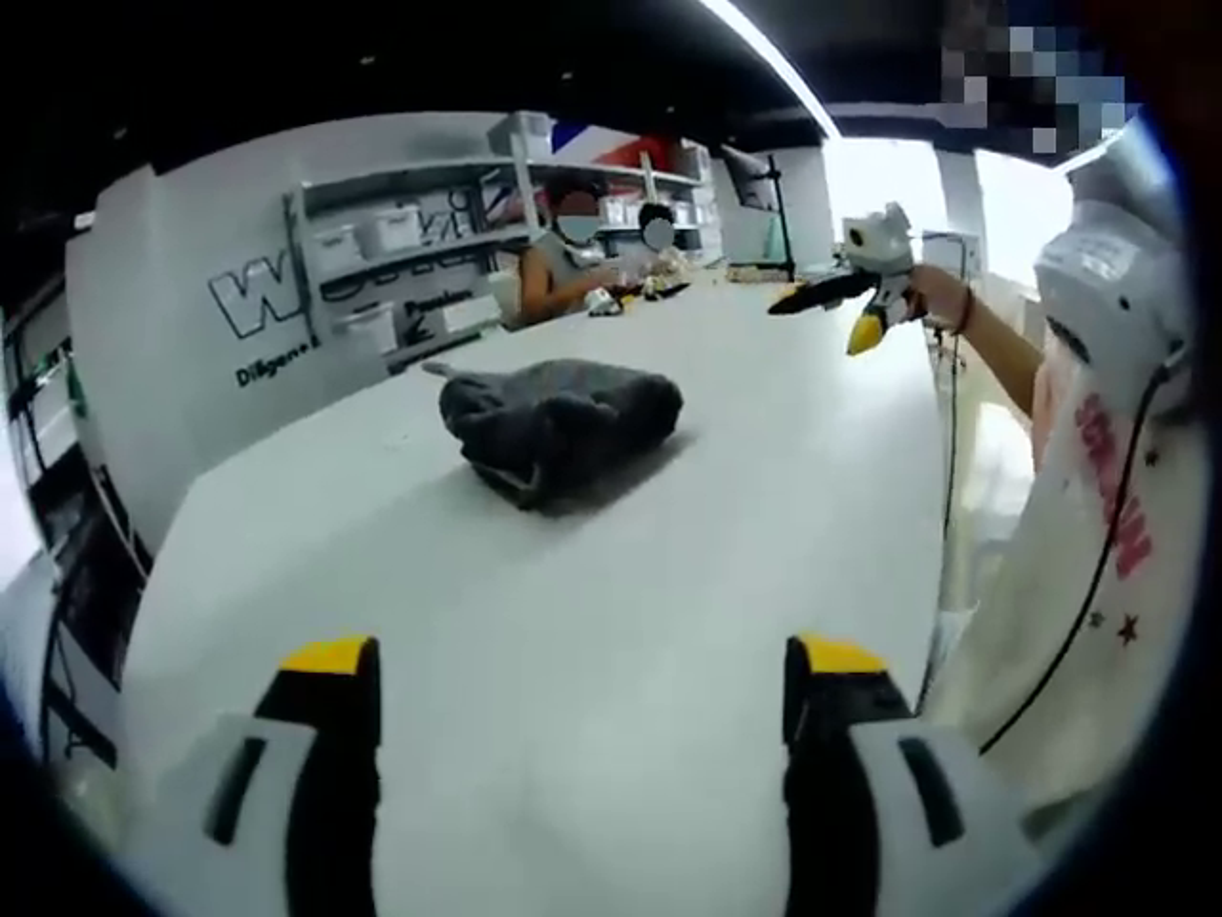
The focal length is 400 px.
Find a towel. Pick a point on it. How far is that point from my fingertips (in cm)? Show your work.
Where the fingertips would meet: at (594, 614), depth ≈ 12.4 cm
Towel: at (558, 423), depth ≈ 29.7 cm
Forward = object depth − fingertip depth = 29.7 − 12.4 = 17.3 cm
Right of the fingertips ≈ -3.0 cm
Down from the fingertips ≈ -7.7 cm
Distance = √(forward² + right² + down²) = √(17.3² + (-3.0)² + (-7.7)²) = 19.2 cm
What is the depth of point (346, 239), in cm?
175.0
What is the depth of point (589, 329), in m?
1.05
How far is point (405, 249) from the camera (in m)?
1.95
